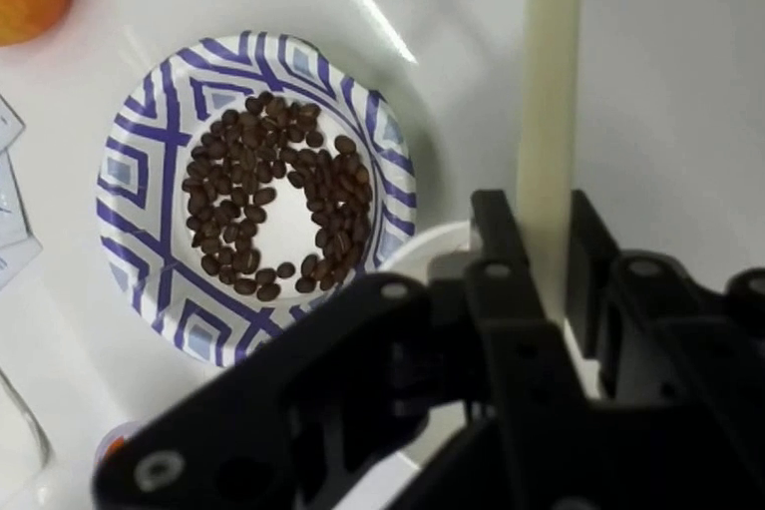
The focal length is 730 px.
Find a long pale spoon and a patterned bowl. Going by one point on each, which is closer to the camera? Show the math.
Long pale spoon: pixel (553, 40), depth ≈ 15.6 cm
Patterned bowl: pixel (144, 177), depth ≈ 36.0 cm
Comparison: 15.6 < 36.0
Closer: long pale spoon
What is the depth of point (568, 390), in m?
0.090
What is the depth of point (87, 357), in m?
0.388
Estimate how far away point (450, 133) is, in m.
0.346
